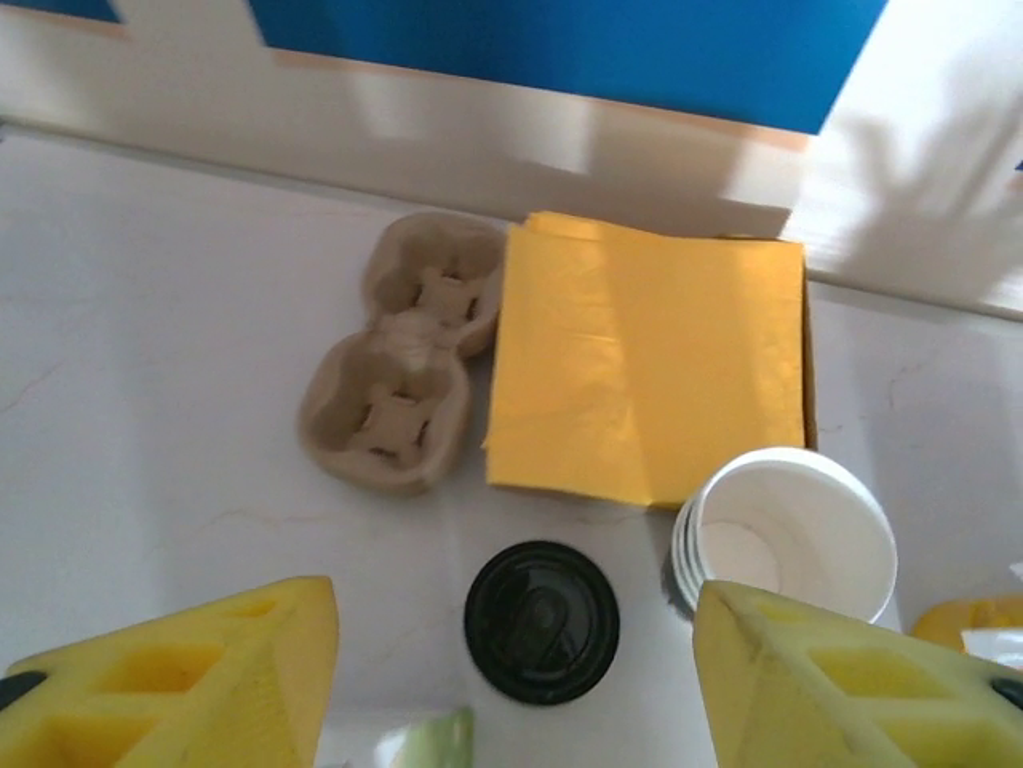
**x, y, z in cm of the brown pulp cup carrier relative to the camera (x right, y down, z forward)?**
(-8.9, 1.5, 45.9)

**What are the camera-frame x, y, z coordinates of the black lid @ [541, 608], in cm? The axes are x right, y down, z forward.**
(1.9, 13.4, 37.5)

